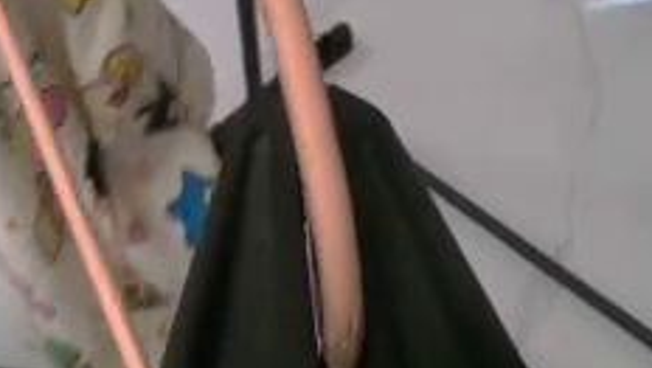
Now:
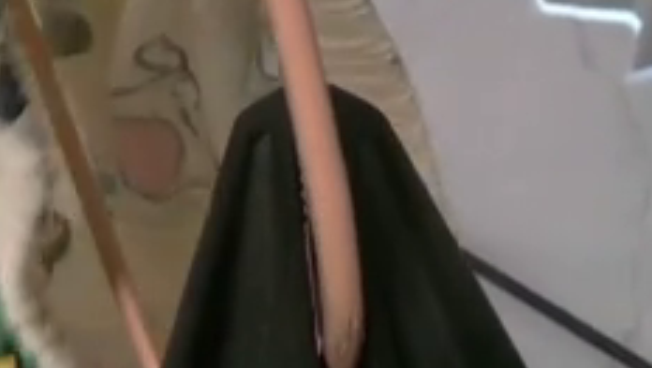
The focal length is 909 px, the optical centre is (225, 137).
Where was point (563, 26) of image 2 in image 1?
out of view
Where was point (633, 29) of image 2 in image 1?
out of view
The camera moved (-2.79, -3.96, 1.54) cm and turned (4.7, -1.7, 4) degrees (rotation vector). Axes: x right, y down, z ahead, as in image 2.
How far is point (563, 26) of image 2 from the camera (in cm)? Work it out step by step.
Same point in image 1: out of view, so can't triangulate
Depth ≈ 147.4 cm
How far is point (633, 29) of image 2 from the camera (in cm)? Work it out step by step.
Same point in image 1: out of view, so can't triangulate
Depth ≈ 143.8 cm
